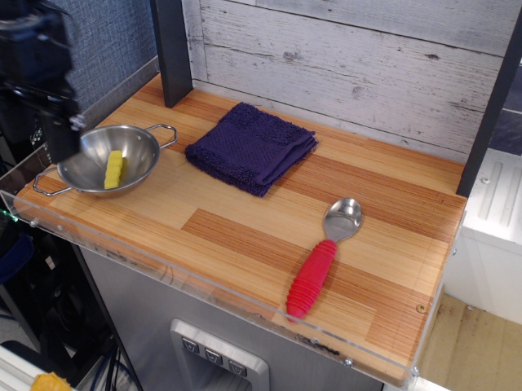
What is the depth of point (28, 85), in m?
0.364
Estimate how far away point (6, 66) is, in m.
0.365
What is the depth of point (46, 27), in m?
0.363
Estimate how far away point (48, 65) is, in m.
0.376
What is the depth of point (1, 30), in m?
0.337
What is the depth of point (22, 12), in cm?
34.1
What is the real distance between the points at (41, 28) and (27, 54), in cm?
2.2
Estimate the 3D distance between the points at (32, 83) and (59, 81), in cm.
1.9
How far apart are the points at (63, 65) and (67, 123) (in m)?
0.052
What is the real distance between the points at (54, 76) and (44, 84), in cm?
1.3
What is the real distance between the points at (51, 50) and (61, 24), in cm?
2.0
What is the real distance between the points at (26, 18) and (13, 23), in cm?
1.1
